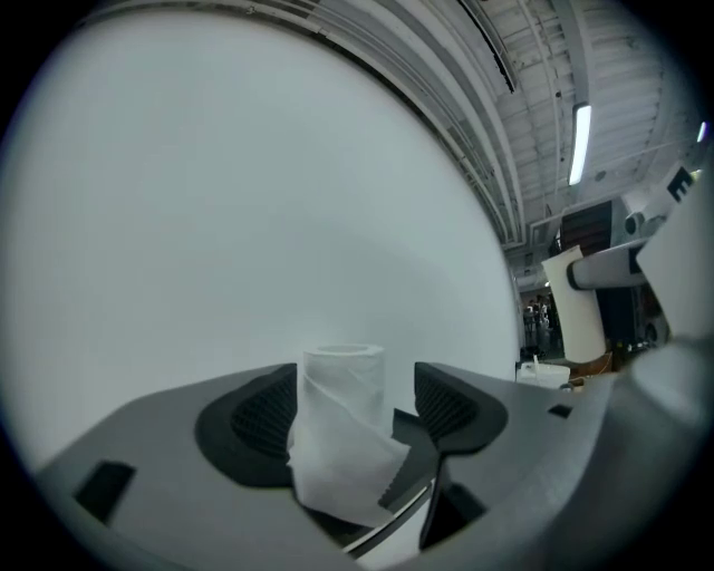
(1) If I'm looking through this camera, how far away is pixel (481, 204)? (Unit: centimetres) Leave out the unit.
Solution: 154.6
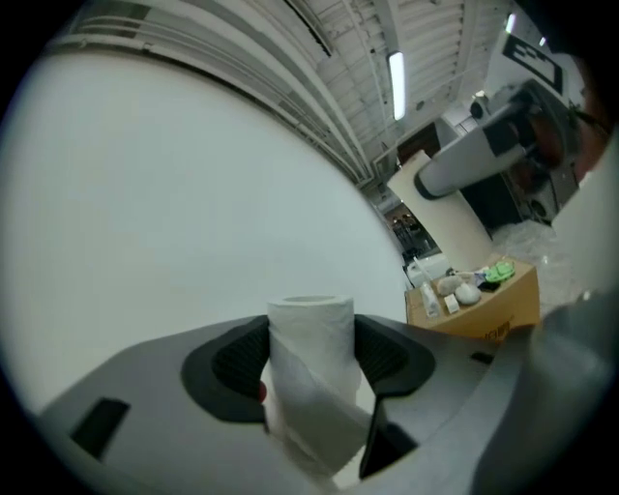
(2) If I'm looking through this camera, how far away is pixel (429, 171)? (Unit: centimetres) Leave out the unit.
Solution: 7.4
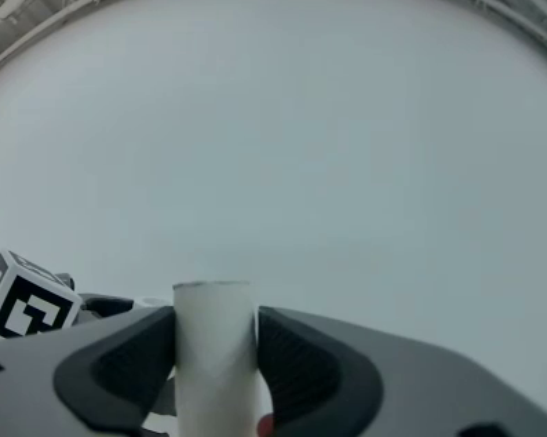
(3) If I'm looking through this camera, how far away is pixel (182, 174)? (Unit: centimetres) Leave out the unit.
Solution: 32.7
